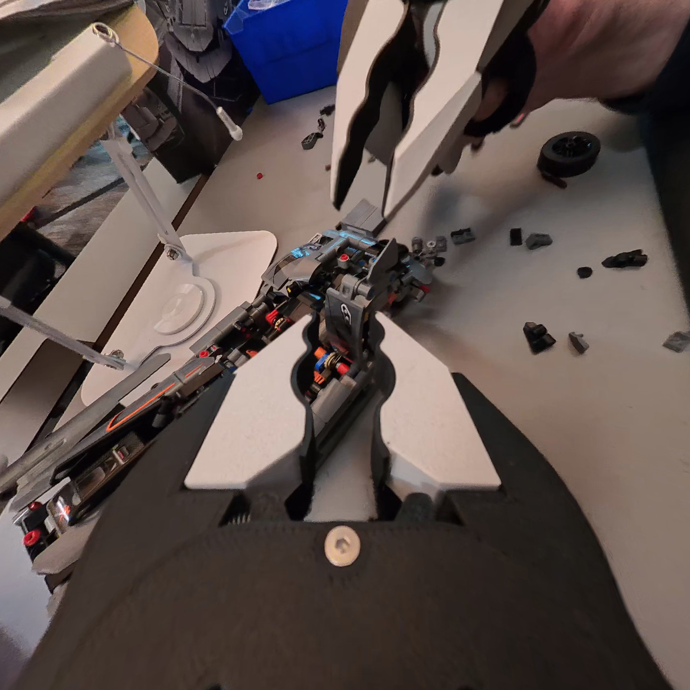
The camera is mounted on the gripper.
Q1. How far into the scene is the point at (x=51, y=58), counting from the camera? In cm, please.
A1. 16.8

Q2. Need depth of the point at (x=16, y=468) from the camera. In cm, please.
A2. 14.9

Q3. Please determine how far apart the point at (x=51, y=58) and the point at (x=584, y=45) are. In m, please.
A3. 0.307

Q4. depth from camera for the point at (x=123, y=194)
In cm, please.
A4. 219.2

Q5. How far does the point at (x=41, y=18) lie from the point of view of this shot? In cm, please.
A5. 16.3

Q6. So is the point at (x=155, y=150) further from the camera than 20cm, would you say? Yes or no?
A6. yes

